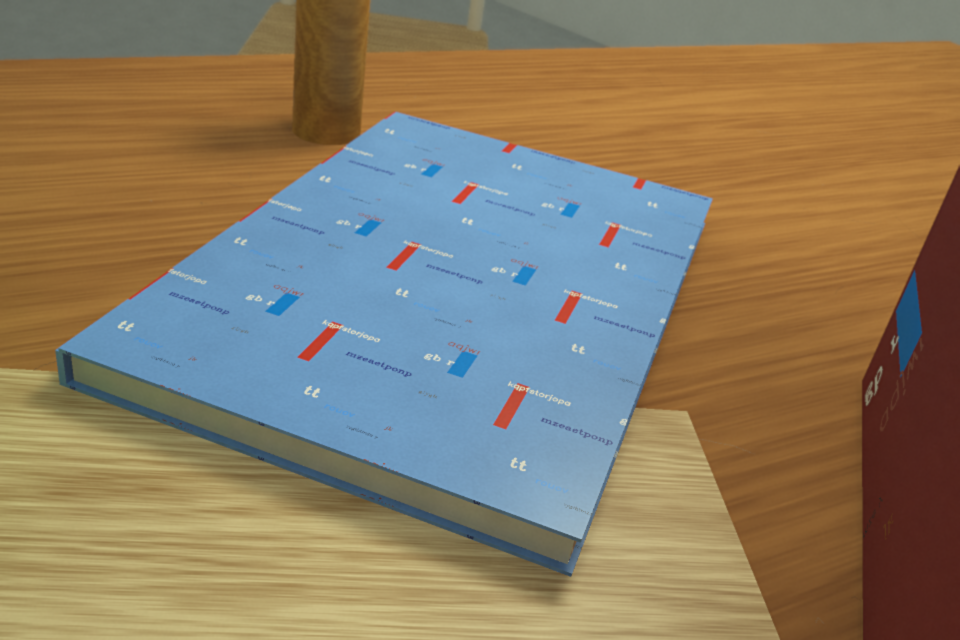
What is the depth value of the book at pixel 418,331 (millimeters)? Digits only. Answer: 241
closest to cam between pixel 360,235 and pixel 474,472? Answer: pixel 474,472
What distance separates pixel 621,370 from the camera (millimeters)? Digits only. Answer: 239
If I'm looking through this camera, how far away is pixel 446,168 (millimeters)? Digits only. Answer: 327
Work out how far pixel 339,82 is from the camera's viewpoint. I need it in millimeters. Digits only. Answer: 345
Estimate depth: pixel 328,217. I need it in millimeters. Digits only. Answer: 285
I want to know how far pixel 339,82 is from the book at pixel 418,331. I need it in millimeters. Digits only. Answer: 142
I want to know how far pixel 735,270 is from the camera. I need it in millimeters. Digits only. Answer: 318
